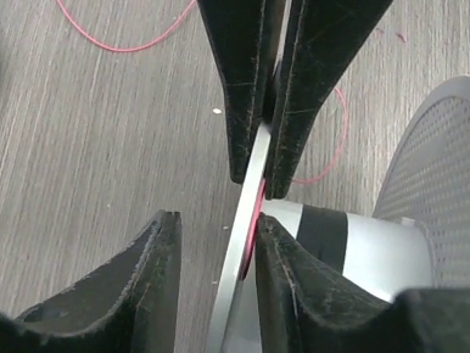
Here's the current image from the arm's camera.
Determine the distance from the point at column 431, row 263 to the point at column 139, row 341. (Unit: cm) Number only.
11.9
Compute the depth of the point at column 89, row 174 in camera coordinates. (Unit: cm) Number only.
31.9
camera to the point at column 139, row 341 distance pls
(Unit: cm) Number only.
7.8
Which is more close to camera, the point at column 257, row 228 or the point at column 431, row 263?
point at column 257, row 228
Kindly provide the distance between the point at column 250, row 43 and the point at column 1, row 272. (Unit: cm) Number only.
27.0
